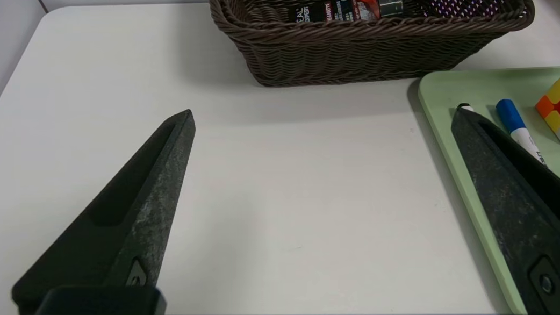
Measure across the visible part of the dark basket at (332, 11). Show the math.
Actual size ≈ 28.6 cm
Endpoints: (211, 11), (533, 11)
Size in the image = 533 - 211 = 322 px
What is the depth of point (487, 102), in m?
0.370
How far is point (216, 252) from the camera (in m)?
0.266
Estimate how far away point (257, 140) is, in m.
0.330
